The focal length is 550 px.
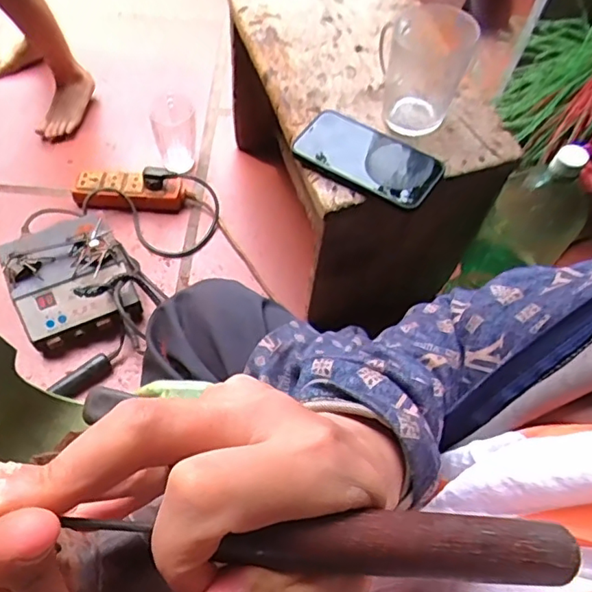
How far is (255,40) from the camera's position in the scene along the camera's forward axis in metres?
0.750

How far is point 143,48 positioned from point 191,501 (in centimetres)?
112.3

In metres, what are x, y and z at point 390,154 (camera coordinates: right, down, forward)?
(0.105, -0.159, 0.687)

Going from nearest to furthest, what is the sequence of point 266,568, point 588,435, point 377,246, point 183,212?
point 266,568 → point 588,435 → point 377,246 → point 183,212

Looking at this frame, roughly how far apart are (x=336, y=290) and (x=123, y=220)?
0.397m

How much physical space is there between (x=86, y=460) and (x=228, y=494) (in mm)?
38

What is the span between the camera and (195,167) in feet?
3.309

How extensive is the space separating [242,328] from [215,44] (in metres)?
0.754

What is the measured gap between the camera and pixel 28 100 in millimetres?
1032

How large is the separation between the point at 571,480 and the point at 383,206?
44.8 centimetres

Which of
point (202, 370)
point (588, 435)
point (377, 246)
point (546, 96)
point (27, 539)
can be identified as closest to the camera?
point (27, 539)

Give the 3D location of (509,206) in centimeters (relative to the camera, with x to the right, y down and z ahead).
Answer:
(24.5, -10.0, 70.0)

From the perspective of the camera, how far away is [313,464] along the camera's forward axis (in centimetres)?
14.6

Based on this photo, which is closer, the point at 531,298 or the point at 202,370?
the point at 531,298

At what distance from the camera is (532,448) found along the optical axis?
0.238 m

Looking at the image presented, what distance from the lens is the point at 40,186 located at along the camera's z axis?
96.2cm

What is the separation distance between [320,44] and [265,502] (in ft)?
2.324

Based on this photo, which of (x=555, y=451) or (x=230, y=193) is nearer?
(x=555, y=451)

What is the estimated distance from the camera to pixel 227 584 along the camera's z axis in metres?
0.133

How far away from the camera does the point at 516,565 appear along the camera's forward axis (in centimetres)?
16.2

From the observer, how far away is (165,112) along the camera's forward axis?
3.246 ft

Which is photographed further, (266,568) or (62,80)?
(62,80)

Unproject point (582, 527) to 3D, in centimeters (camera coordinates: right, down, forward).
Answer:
(10.9, 9.0, 21.4)
